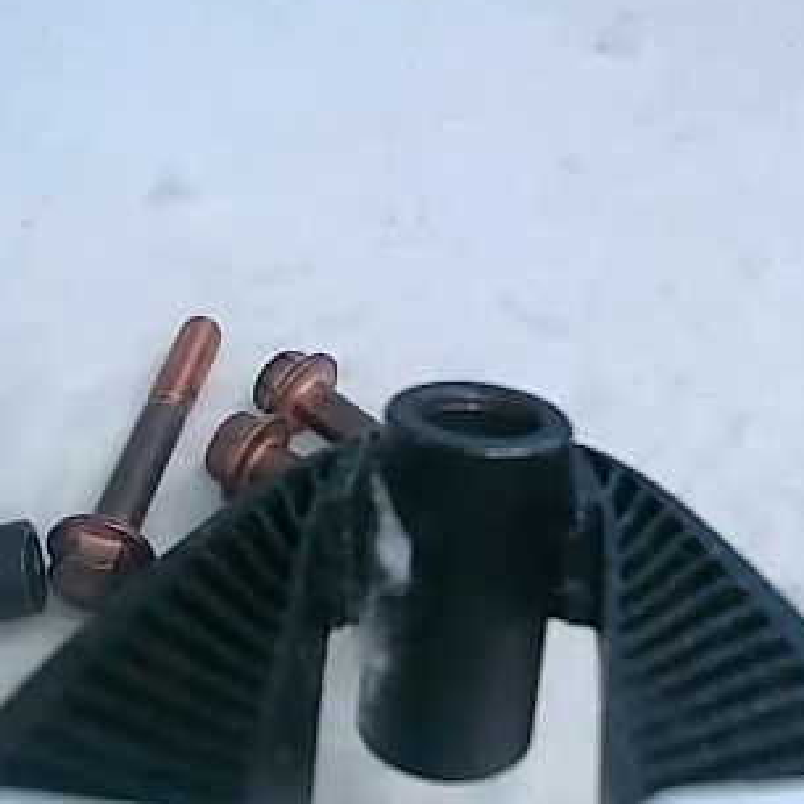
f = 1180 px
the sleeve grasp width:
20 millimetres
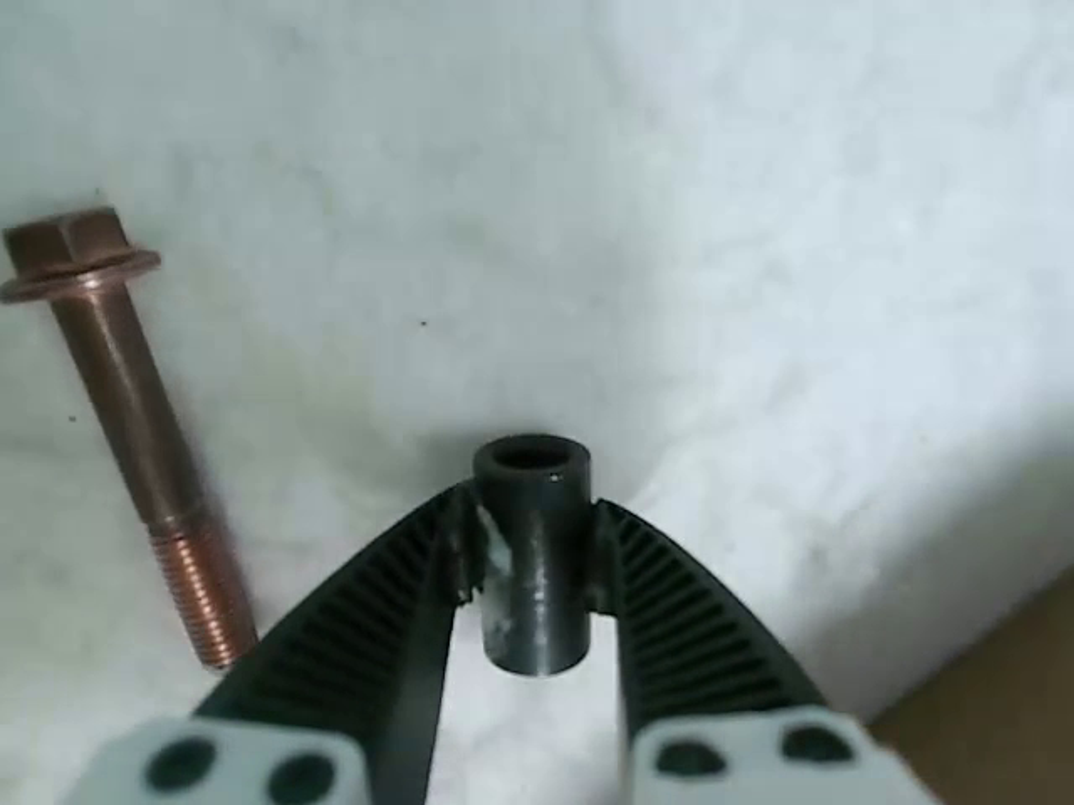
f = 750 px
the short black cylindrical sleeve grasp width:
18 millimetres
